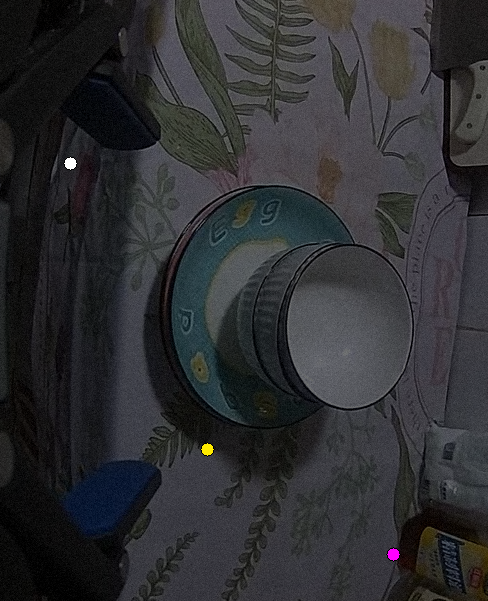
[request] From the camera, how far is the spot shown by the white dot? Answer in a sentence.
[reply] I'd estimate 53.1 cm.
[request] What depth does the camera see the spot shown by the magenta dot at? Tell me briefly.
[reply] Somewhere near 62.1 cm.
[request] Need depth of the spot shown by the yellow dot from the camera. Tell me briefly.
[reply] Roughly 45.5 cm from the viewpoint.
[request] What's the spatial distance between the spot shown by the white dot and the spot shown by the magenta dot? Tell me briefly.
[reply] Looks like 61.4 cm.
